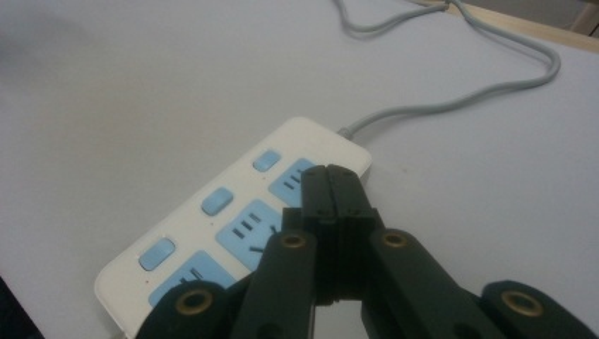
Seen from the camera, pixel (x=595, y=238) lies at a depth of 20.3 centimeters.
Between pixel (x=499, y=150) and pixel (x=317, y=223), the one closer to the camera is pixel (x=317, y=223).
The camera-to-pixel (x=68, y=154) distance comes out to 24.3 centimeters.
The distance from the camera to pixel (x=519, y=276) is 18.6 centimeters.
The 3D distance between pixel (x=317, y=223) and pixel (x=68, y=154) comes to 25.1 centimeters.
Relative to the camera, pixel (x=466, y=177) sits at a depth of 23.2 centimeters.
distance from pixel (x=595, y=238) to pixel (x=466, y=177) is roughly 8.5 centimeters
